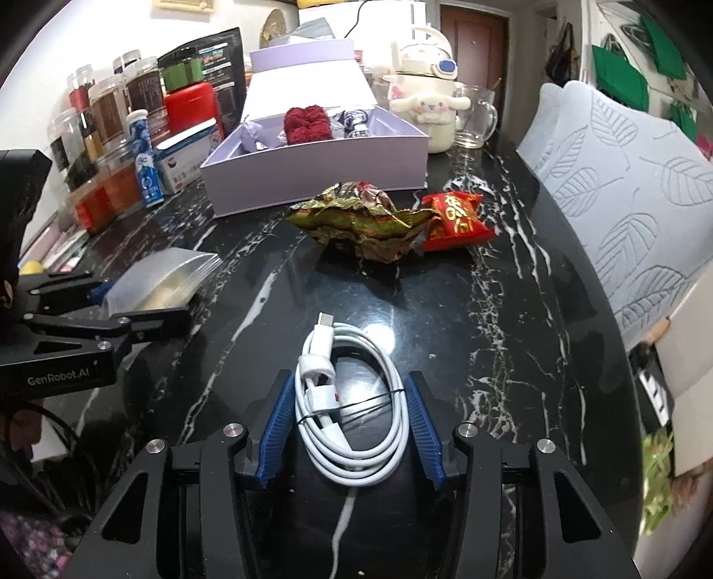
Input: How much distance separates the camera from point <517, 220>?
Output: 22.4 cm
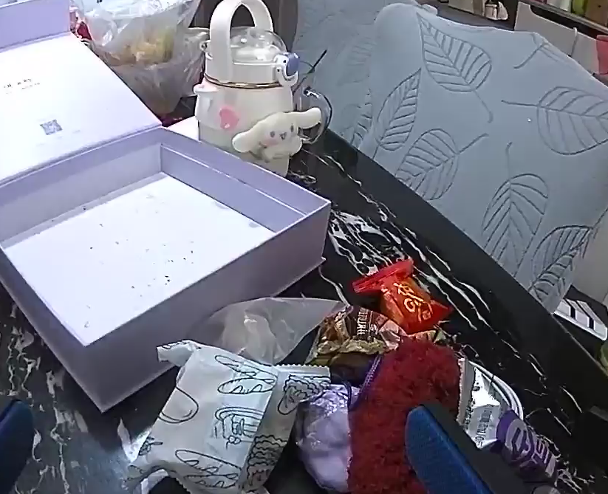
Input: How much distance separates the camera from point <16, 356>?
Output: 26.0 cm
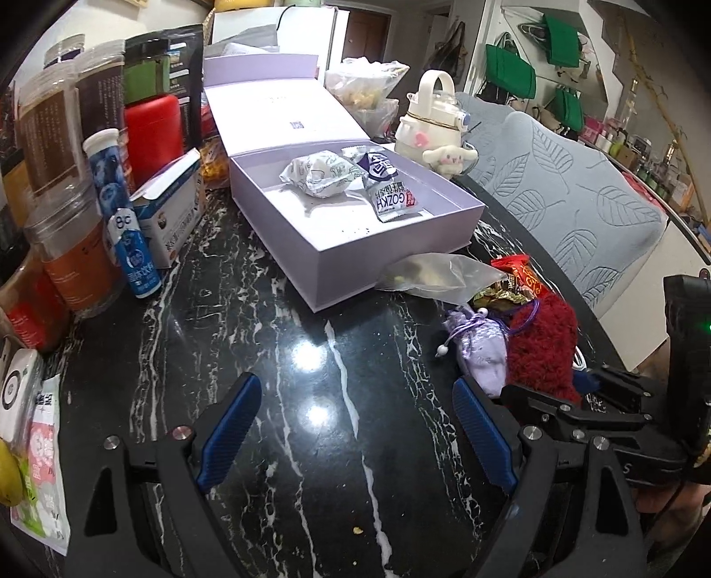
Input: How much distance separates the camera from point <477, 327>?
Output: 18.4 cm
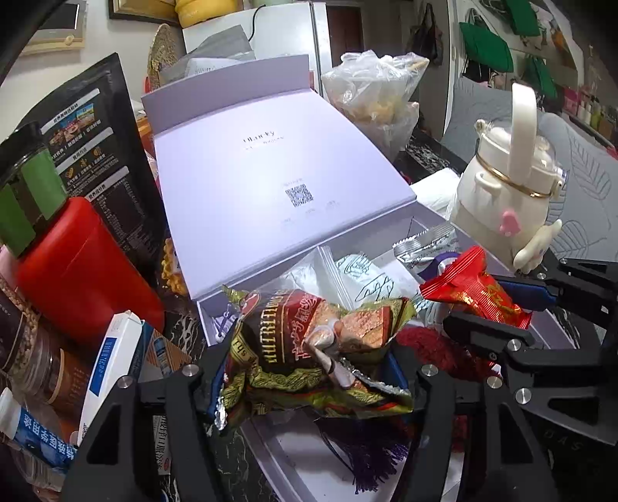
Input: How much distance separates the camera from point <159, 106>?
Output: 19.4 cm
